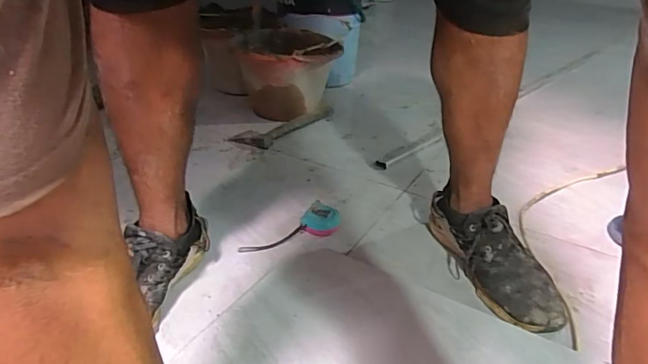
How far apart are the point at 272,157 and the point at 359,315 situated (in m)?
0.560

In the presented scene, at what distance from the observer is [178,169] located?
63.3 centimetres

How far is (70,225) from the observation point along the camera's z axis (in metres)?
0.232

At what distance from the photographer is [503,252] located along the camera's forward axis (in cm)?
70.9

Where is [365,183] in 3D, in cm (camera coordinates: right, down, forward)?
(9.0, 0.4, 101.2)

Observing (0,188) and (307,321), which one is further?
(307,321)

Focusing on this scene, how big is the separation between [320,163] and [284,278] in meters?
0.416

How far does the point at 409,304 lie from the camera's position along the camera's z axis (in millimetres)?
669

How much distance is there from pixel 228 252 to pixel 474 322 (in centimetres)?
39.9

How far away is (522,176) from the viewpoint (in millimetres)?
1085

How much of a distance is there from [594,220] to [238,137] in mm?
815

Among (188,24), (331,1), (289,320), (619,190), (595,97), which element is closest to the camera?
(188,24)

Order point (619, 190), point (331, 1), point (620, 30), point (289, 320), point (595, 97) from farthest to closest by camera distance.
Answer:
point (620, 30) → point (595, 97) → point (331, 1) → point (619, 190) → point (289, 320)

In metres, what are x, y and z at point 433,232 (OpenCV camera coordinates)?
(0.200, 0.093, 0.847)

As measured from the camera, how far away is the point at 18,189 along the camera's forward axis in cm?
20.1

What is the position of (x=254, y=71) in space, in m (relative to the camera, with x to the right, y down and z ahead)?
(-0.188, -0.299, 1.259)

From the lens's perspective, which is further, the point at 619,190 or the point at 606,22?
the point at 606,22

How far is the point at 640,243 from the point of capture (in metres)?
0.207

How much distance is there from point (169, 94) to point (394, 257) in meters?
0.456

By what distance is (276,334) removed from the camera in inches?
24.06

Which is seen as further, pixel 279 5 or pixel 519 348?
pixel 279 5

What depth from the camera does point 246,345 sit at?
594 millimetres

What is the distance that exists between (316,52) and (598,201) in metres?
0.744
